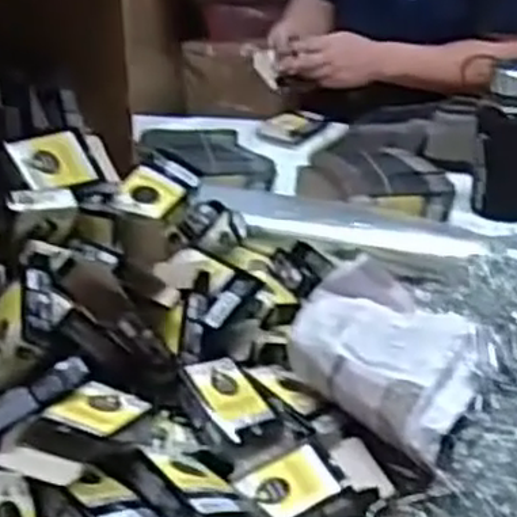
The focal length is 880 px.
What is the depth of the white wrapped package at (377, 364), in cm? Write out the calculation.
Endpoints: (304, 303), (469, 408)
True size ~ 14.2 cm
Apparent size = sqrt((469 - 304)**2 + (408 - 303)**2) = 196 px
Depth = focal length * true size / apparent size = 880 * 14.2 / 196 = 63.8 cm
